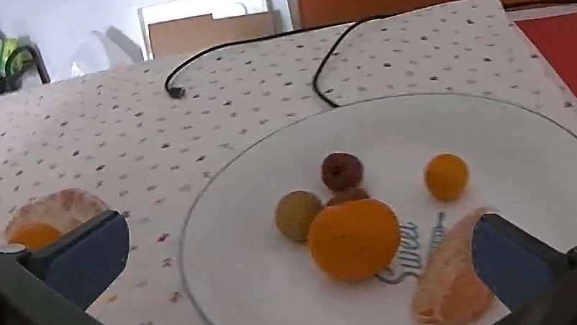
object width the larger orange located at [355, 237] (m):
0.04
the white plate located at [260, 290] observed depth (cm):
24
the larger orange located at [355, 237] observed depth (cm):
23
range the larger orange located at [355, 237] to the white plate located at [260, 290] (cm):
5
